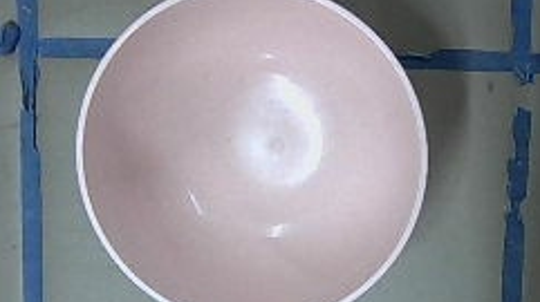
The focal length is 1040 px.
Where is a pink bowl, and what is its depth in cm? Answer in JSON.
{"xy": [249, 121], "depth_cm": 49.7}
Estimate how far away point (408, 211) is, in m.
0.448
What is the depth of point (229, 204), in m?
0.503
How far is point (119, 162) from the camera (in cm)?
46.2
